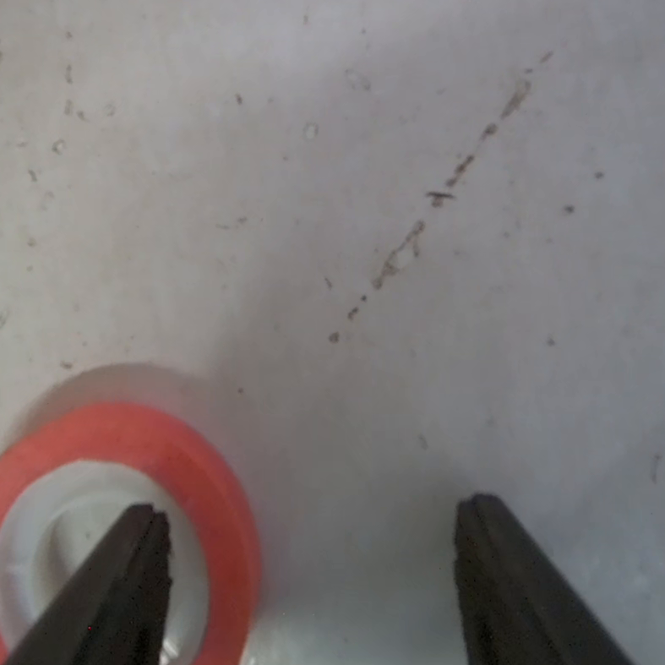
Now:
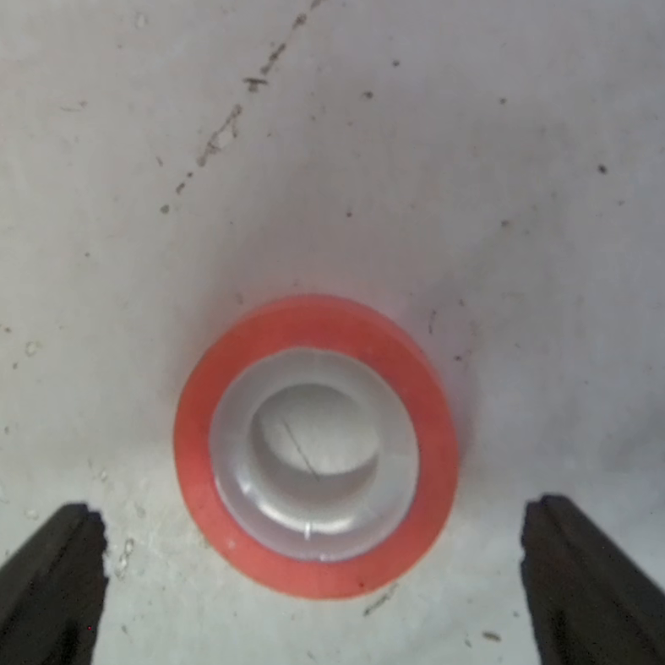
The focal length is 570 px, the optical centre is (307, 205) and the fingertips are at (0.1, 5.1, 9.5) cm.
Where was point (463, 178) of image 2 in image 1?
out of view
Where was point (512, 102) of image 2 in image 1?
out of view
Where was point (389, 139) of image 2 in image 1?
[596, 258]
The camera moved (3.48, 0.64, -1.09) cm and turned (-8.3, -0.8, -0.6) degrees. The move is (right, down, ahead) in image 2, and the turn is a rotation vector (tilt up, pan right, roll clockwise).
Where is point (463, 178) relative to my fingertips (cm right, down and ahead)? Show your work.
Same point in image 1: out of view, so can't triangulate
Depth ≈ 10.6 cm
Right of the camera = (x - centre x) * depth / focal length = (463 - 307) * 10.6 / 570 = 2.9 cm
Down from the camera = (y - centre y) * depth / focal length = (178 - 205) * 10.6 / 570 = -0.5 cm
Offset = (right, down, depth) - fingertips = (2.9, -0.5, 10.6) - (0.1, 5.1, 9.5) = (2.8, -5.6, 1.1) cm
Between the fingers? no
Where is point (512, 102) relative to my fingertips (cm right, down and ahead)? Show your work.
Same point in image 1: out of view, so can't triangulate
Depth ≈ 10.4 cm
Right of the camera = (x - centre x) * depth / focal length = (512 - 307) * 10.4 / 570 = 3.7 cm
Down from the camera = (y - centre y) * depth / focal length = (102 - 205) * 10.4 / 570 = -1.9 cm
Offset = (right, down, depth) - fingertips = (3.7, -1.9, 10.4) - (0.1, 5.1, 9.5) = (3.6, -7.0, 0.9) cm
Between the fingers? no
